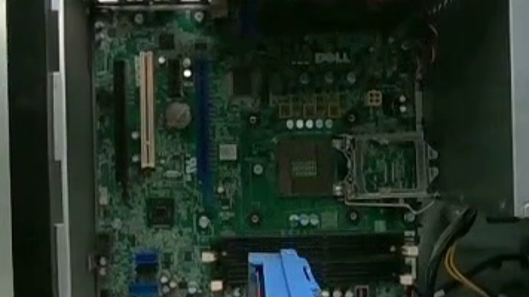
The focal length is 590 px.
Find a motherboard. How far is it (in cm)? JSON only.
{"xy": [247, 141], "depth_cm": 44.6}
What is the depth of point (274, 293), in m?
0.19
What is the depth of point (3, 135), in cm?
45.9
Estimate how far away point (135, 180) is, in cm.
44.4
